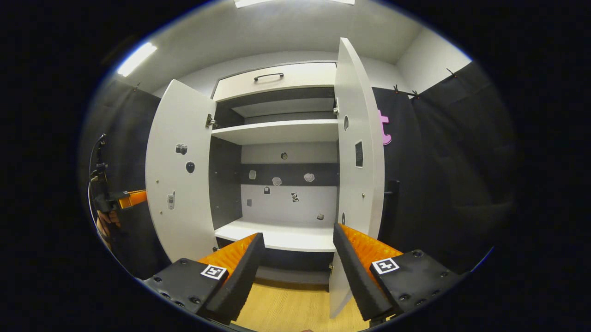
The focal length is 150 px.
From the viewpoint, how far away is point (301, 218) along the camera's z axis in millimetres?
704

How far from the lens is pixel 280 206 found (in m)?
0.735

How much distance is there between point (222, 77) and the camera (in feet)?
1.650

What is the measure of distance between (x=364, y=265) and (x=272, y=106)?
701 millimetres

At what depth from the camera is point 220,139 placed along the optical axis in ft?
1.880

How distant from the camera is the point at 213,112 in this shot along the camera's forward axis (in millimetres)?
491

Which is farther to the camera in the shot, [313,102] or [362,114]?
[313,102]

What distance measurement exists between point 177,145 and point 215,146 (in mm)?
202

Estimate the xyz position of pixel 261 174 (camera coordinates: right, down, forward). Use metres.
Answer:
(-0.184, 0.029, 0.762)

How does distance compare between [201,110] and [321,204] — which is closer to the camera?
[201,110]

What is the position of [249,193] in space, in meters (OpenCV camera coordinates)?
(-0.257, 0.151, 0.769)

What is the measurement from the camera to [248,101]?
1.763 feet

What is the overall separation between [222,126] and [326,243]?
66.9 centimetres

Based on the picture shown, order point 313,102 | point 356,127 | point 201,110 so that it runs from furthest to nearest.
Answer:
point 313,102 > point 201,110 > point 356,127

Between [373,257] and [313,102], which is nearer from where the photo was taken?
[373,257]

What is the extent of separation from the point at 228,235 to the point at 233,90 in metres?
0.649

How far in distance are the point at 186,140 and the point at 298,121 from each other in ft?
1.245

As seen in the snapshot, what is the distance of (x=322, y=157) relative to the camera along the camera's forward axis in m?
0.703

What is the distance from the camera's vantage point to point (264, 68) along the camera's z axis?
1.517 ft

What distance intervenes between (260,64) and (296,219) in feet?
5.572

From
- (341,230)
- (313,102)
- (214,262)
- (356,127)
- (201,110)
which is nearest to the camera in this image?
(214,262)

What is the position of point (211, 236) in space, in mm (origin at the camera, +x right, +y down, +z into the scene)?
(-342, 305, 466)

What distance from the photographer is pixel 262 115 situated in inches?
28.86
